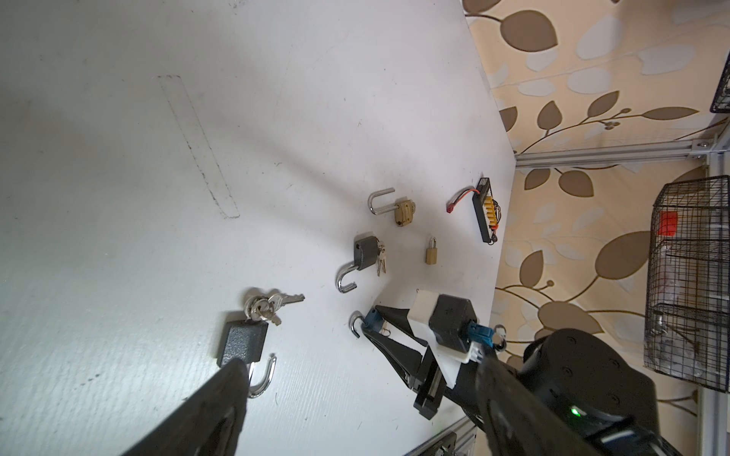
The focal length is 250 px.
Is the black padlock @ <242, 344> less than 0.08m from the gripper's fingertips? -> nope
What is the current distance between the fingertips and the small brass padlock @ <432, 252> in m? -> 0.339m
